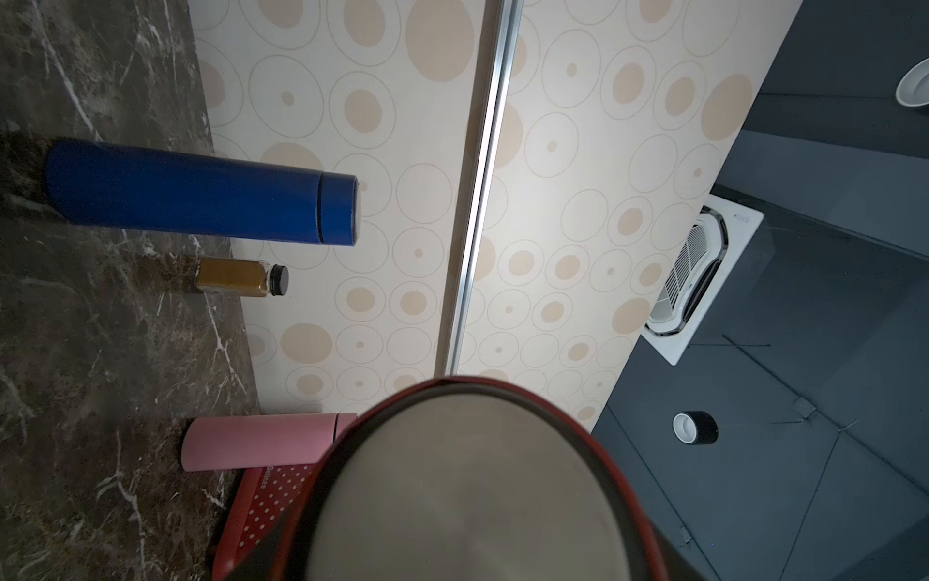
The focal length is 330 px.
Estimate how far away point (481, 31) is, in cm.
50.5
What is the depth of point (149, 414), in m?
0.36
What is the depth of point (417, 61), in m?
0.51
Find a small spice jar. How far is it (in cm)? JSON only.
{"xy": [224, 275], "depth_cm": 44.7}
